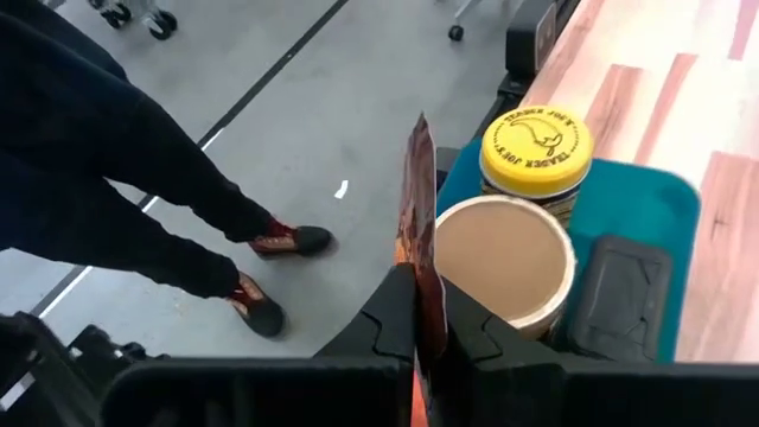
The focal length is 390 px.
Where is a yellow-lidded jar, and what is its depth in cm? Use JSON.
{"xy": [536, 142], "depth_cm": 17.8}
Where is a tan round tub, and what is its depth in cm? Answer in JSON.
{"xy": [504, 261], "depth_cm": 15.0}
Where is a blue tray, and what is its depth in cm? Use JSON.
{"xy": [664, 208], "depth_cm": 20.6}
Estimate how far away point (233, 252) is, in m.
1.396
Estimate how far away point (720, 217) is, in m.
0.248
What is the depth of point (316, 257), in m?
1.294
